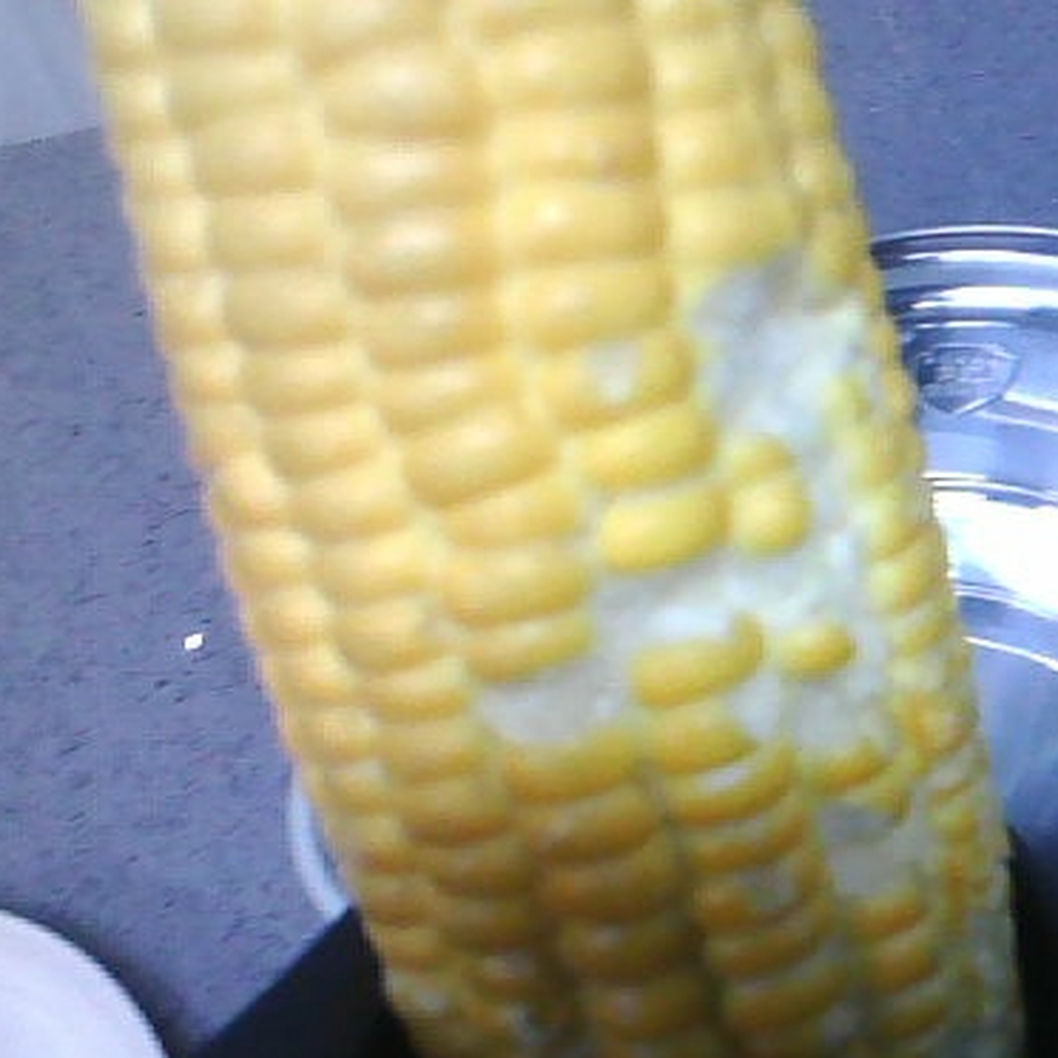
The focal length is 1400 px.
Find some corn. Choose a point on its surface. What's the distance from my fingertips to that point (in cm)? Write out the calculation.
Where the fingertips would meet: at (718, 934), depth ≈ 12.0 cm
Corn: at (524, 337), depth ≈ 7.5 cm
Forward = object depth - fingertip depth = 7.5 - 12.0 = -4.5 cm
Right of the fingertips ≈ -1.1 cm
Down from the fingertips ≈ -4.3 cm
Total distance = sqrt(forward^2 + right^2 + down^2) = sqrt((-4.5)^2 + (-1.1)^2 + (-4.3)^2) = 6.3 cm
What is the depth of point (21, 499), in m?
0.487
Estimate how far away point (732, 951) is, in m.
0.085
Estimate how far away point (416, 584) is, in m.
0.079
